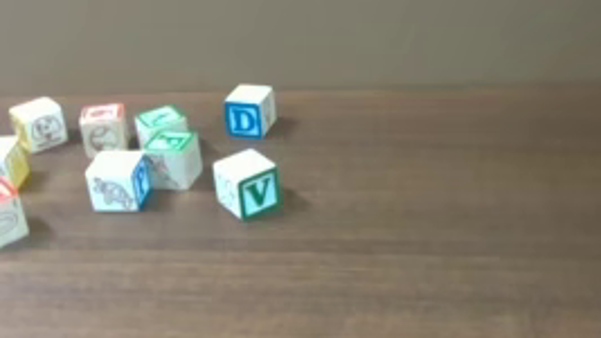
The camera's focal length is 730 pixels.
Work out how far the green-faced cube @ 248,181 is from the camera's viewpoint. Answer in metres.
That's 0.452 metres.
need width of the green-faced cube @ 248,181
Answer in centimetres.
About 4.0 centimetres.
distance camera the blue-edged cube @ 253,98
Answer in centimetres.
54.9 centimetres.
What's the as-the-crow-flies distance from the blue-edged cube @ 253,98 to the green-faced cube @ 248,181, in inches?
That's roughly 4.4 inches.
